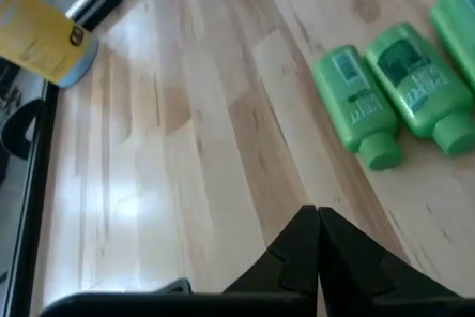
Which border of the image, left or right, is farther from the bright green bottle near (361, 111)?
left

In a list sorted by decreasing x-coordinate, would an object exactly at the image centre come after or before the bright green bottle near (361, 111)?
after

